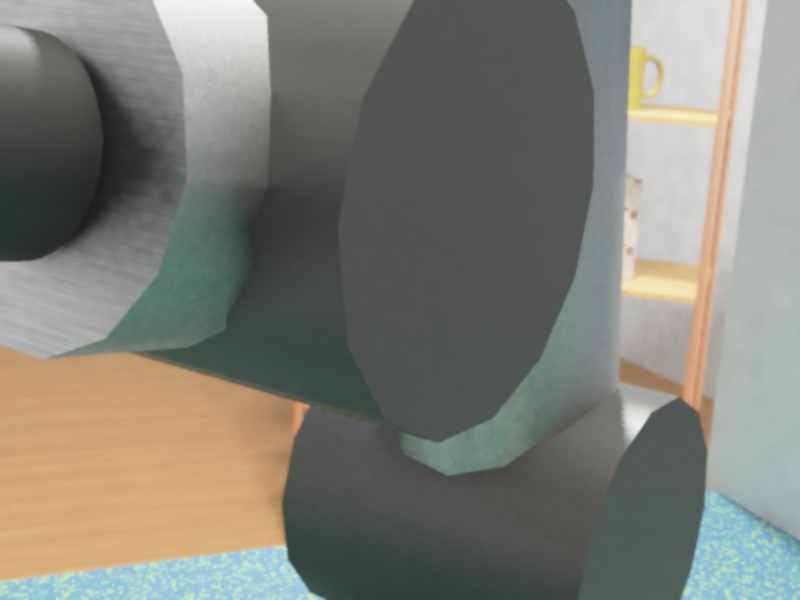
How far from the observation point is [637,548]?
393mm

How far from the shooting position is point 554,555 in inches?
14.35

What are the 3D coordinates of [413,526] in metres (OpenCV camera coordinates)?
(0.004, 0.071, 0.391)

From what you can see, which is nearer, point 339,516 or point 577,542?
point 577,542

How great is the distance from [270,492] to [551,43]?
227.4 centimetres

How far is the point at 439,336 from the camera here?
253 millimetres

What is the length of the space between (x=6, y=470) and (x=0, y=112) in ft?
8.027

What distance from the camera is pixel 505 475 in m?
0.379

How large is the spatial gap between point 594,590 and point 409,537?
2.37 inches

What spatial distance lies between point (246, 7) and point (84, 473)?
7.856 feet

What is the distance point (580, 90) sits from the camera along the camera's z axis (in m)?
0.285

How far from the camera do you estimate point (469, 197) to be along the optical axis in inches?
9.94

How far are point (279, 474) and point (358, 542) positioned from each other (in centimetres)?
220.4

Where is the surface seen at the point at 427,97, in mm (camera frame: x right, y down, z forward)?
(5, -38, 233)

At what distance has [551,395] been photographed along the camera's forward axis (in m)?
0.375

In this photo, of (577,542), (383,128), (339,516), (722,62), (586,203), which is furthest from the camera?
(722,62)

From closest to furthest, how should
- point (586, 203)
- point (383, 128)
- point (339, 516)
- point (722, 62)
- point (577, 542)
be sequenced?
1. point (383, 128)
2. point (586, 203)
3. point (577, 542)
4. point (339, 516)
5. point (722, 62)

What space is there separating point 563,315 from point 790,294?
364mm

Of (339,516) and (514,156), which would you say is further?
(339,516)

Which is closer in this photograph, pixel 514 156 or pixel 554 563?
pixel 514 156

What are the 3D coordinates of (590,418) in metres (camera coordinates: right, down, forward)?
(0.059, 0.037, 0.384)

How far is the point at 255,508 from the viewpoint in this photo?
2400 mm

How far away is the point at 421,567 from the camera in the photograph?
0.391 meters
